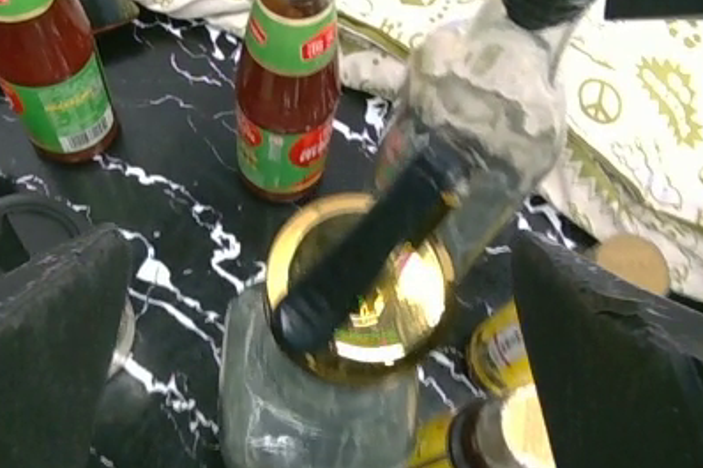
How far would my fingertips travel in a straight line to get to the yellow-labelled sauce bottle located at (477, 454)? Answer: 13.4 centimetres
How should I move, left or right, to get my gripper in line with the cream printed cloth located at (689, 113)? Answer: right
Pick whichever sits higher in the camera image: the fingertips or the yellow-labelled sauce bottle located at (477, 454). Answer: the fingertips
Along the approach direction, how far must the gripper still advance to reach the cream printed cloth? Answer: 23.8 centimetres
